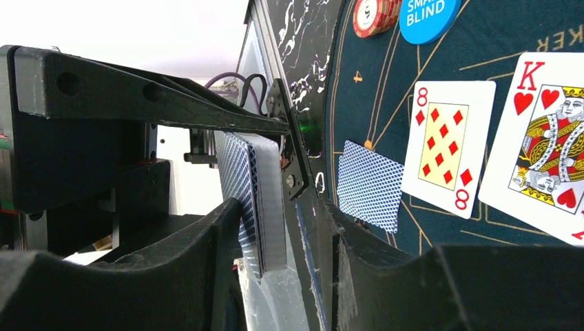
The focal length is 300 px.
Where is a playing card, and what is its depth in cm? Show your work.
Position in the image: (532, 186)
Endpoints: (531, 52), (531, 225)
Apparent size = 225 - 52 = 173 px
True size ≈ 9.2 cm
Depth = focal length * true size / apparent size = 300 * 9.2 / 173 = 16.0 cm
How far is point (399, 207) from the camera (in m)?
0.254
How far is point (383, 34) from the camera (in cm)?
25.9
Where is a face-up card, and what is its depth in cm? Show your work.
Position in the image: (453, 103)
Endpoints: (435, 204), (456, 81)
Apparent size = sqrt((456 - 435)^2 + (204 - 81)^2) = 125 px
True size ≈ 8.7 cm
Depth = focal length * true size / apparent size = 300 * 8.7 / 125 = 20.9 cm
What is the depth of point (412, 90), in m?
0.232
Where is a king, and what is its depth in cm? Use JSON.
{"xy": [552, 147], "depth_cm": 14.9}
